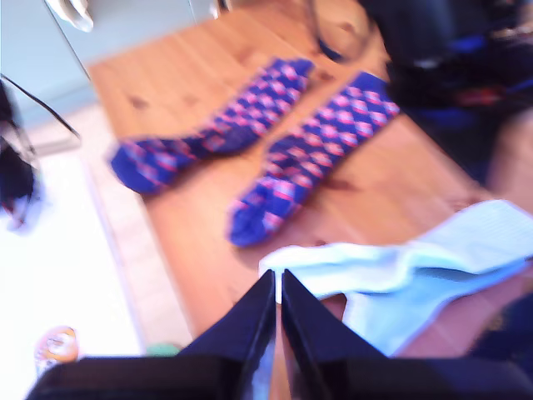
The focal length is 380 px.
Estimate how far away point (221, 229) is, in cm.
39.9
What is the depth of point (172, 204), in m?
0.43
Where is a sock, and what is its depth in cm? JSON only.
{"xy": [146, 164], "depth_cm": 43.9}
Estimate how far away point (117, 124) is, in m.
0.56
